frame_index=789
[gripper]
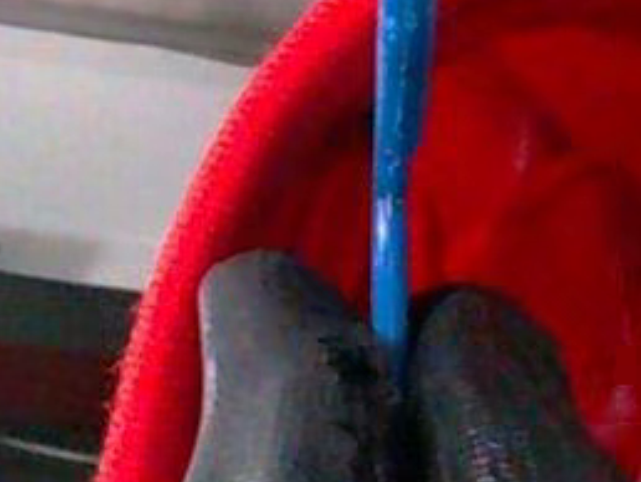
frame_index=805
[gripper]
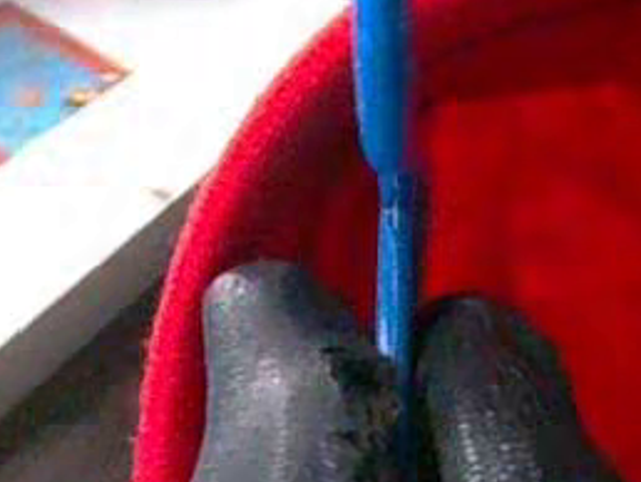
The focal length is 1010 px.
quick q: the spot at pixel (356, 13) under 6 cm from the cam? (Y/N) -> N
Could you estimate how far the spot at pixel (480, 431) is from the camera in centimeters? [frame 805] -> approximately 7.2 cm
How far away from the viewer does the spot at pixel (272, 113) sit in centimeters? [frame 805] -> approximately 10.5 cm
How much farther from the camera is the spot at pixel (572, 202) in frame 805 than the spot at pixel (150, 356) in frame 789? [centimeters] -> 4.0 cm
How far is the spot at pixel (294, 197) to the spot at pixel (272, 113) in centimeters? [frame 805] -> approximately 0.9 cm
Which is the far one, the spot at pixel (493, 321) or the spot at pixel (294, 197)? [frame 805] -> the spot at pixel (294, 197)
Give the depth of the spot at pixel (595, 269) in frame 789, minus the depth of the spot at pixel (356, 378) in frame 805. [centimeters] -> 8.3 cm
